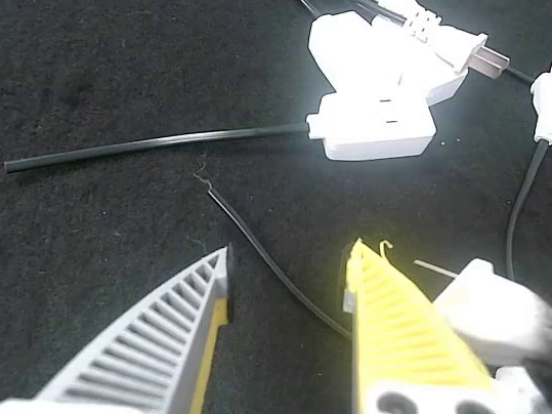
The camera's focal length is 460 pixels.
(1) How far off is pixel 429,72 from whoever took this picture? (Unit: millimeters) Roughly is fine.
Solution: roughly 225 millimeters
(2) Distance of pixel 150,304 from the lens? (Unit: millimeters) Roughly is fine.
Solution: roughly 105 millimeters
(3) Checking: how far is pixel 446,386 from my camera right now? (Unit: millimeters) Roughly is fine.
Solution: roughly 80 millimeters
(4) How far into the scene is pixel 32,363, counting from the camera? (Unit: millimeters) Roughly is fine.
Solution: roughly 166 millimeters
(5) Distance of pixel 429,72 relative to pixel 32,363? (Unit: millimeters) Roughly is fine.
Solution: roughly 208 millimeters
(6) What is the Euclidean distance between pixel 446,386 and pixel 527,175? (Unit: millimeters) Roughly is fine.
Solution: roughly 180 millimeters
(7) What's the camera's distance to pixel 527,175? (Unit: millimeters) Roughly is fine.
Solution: roughly 227 millimeters
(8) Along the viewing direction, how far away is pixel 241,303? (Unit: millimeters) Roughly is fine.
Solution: roughly 184 millimeters
